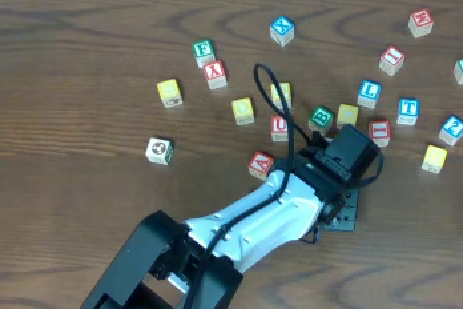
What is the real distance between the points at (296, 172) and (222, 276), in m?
0.20
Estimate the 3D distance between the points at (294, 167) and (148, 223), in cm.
21.2
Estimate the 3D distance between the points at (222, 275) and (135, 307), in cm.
8.0
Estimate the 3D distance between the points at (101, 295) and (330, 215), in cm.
26.7
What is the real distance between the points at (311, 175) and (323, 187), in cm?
2.0
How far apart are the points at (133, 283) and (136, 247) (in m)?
0.03
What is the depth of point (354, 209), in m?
0.83
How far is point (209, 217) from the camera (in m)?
0.52
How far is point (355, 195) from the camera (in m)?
0.83
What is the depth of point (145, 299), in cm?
49.3
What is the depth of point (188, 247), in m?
0.49
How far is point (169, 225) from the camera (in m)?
0.48
